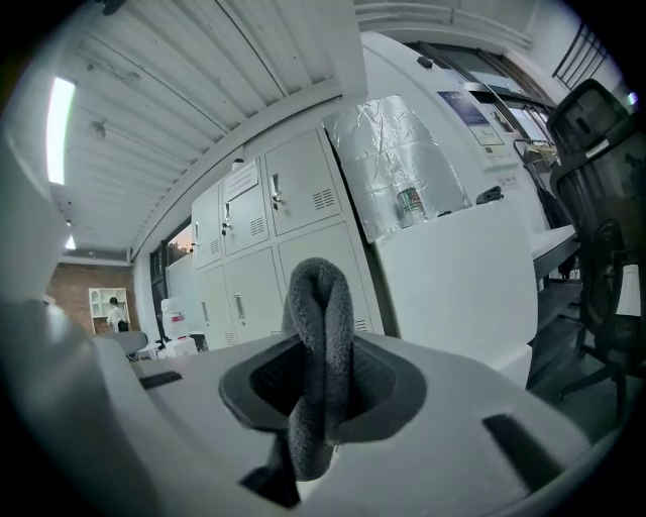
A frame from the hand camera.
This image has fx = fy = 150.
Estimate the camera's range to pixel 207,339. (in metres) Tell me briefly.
From where the picture was taken, pixel 207,339 is about 0.659 m away.

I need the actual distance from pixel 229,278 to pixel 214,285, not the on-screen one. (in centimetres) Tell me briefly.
The estimated distance from pixel 214,285 to pixel 229,278 is 12.7 cm.

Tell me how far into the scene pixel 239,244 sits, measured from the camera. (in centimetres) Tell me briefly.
Pixel 239,244 lies at roughly 61.3 cm from the camera.

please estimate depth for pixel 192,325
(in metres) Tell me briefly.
The camera is separated from pixel 192,325 by 1.851 m.

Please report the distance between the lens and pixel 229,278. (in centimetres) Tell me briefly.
Measured from the camera, pixel 229,278 is 62.0 cm away.

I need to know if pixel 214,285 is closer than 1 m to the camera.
Yes

